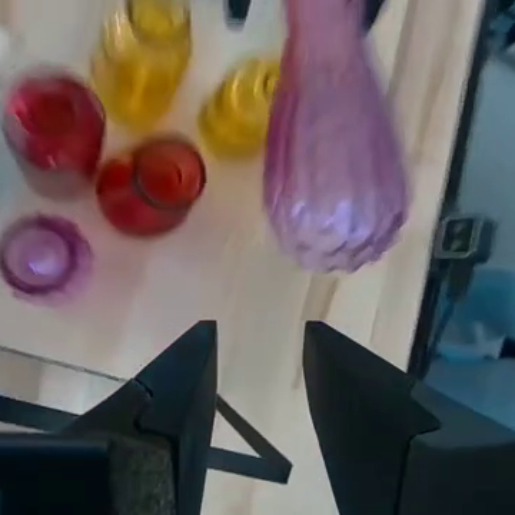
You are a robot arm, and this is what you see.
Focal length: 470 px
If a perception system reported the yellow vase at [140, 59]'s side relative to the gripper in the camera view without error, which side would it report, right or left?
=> left
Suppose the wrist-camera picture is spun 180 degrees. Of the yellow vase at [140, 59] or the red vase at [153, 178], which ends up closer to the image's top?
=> the red vase
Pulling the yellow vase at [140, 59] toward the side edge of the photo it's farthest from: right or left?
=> right
